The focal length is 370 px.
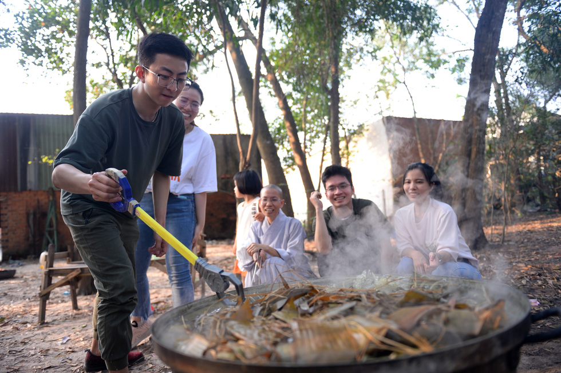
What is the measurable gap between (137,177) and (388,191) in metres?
13.1

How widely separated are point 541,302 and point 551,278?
895 mm

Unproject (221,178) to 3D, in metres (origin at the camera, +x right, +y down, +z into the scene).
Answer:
(-2.16, -0.29, 13.58)

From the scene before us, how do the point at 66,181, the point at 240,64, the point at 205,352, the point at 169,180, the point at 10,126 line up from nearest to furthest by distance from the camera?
1. the point at 205,352
2. the point at 66,181
3. the point at 169,180
4. the point at 240,64
5. the point at 10,126

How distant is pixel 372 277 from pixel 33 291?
22.4ft

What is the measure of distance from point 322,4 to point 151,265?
4.79 metres

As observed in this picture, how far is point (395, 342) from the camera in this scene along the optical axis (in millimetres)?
1005

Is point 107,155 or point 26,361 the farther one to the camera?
point 26,361

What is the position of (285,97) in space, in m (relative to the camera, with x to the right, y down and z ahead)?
(0.13, -2.11, 8.73)

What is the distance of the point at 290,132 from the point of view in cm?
865

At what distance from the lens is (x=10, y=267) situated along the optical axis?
1011cm

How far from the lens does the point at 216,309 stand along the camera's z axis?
1779 millimetres

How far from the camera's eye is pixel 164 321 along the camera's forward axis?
1585 millimetres

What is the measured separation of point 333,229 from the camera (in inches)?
133

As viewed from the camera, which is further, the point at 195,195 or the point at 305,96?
the point at 305,96

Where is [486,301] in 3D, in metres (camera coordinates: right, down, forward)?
(0.82, 0.46, 1.47)

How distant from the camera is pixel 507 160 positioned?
6.70 meters

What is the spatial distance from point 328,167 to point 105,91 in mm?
8886

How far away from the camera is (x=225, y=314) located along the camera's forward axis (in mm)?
1493

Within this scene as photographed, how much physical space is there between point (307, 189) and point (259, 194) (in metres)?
4.07

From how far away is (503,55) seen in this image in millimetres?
6676

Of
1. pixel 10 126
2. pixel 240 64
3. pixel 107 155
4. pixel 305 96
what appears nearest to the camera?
pixel 107 155

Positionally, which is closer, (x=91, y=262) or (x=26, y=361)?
(x=91, y=262)
